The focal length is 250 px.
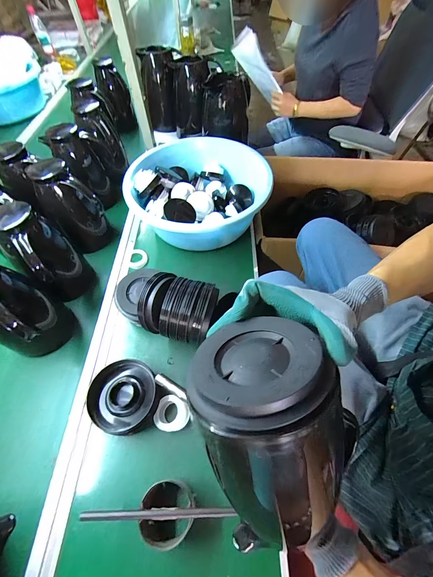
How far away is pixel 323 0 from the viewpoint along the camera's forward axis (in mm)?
1055

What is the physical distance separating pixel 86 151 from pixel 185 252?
0.390 m

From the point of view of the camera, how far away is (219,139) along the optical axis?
743mm

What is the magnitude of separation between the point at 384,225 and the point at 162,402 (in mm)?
834

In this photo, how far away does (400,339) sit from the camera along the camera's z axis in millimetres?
475

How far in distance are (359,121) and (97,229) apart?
113.1 cm

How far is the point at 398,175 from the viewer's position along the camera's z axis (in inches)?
34.97

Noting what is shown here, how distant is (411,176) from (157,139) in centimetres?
98.0

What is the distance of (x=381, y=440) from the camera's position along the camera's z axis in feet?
1.215

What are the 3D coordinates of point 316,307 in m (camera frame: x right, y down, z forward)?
(0.102, 0.020, 0.257)

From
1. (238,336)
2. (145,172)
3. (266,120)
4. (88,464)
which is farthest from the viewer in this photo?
(266,120)

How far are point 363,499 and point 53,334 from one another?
630 mm

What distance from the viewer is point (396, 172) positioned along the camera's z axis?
0.883 meters

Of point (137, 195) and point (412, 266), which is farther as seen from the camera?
point (137, 195)

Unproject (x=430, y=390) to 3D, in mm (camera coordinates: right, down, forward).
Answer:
(309, 147, 365)

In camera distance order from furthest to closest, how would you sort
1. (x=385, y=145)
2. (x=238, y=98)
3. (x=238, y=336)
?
(x=385, y=145) → (x=238, y=98) → (x=238, y=336)

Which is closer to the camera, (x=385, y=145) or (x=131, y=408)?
(x=131, y=408)

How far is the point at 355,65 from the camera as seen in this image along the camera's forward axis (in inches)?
37.88

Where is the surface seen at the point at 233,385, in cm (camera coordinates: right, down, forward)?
(1.3, 7.4, 19.3)

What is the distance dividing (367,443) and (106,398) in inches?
16.92

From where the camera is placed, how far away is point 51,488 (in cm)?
44.2

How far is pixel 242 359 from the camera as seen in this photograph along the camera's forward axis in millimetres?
220

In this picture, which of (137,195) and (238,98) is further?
(238,98)
